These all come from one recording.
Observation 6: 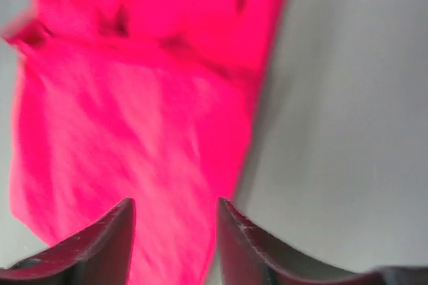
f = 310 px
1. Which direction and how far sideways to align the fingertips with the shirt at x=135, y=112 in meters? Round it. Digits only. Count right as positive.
-0.03
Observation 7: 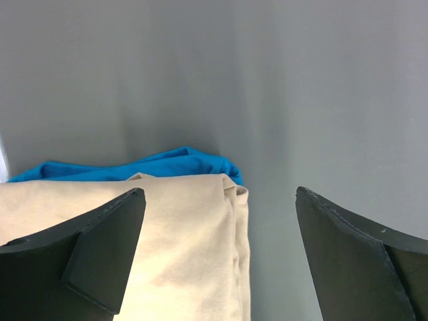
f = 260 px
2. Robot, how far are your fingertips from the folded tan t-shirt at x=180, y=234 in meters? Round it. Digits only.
0.07
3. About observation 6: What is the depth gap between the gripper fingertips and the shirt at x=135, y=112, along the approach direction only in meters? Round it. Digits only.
0.08
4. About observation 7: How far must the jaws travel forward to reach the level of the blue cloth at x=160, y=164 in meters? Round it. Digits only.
0.06
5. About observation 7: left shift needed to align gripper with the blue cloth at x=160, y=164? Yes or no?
yes
